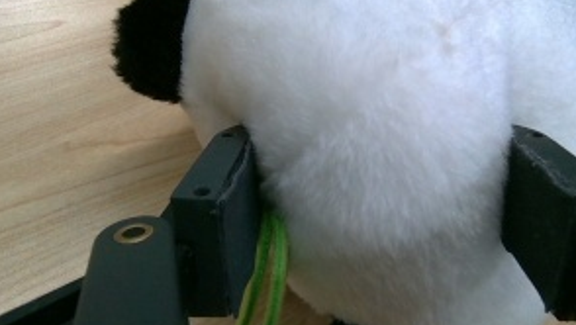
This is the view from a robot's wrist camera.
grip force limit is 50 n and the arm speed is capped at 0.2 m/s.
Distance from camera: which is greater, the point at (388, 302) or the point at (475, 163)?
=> point at (388, 302)
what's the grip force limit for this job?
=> the grip force limit is 50 n.
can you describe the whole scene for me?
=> a close-up of a furry white plush with a black fuzzy part at the upper left fills most of the view. black gripper fingers are on either side of it, and a green cord-like loop hangs by the left one. the surface underneath is pale with a wood grain.
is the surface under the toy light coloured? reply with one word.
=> yes
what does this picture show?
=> a fluffy white toy with a black part sits between two dark gripper fingers over a light wood-look surface.
